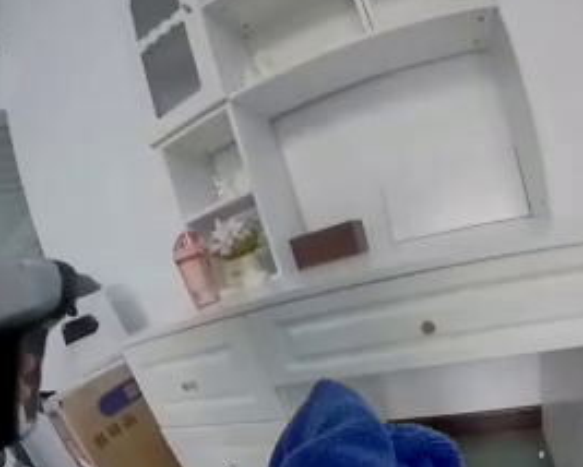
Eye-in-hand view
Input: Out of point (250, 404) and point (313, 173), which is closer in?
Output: point (250, 404)
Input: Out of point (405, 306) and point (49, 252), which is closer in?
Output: point (405, 306)
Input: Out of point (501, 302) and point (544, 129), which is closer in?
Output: point (501, 302)
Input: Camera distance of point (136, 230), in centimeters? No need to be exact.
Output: 146 cm
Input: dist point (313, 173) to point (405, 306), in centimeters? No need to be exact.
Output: 75 cm
